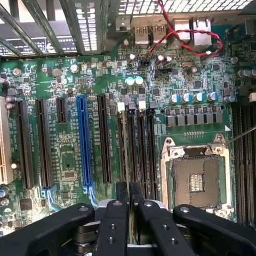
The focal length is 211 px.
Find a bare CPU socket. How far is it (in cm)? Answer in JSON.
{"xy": [196, 181], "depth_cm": 22.7}
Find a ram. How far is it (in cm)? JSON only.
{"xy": [126, 160], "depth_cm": 22.2}
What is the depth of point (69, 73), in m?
0.22
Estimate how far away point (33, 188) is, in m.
0.22
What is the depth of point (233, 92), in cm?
22.8
